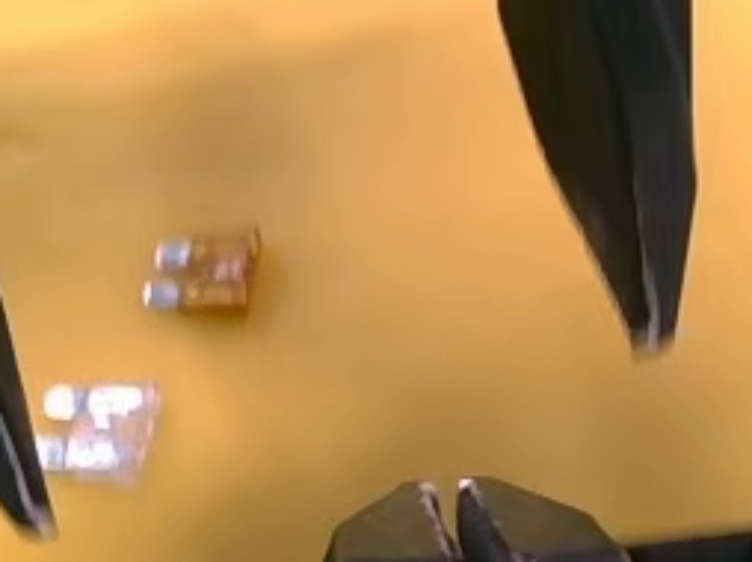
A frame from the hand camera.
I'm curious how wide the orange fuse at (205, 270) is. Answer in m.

Probably around 0.018 meters.

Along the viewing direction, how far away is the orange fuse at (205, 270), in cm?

It's roughly 19.5 centimeters from the lens.

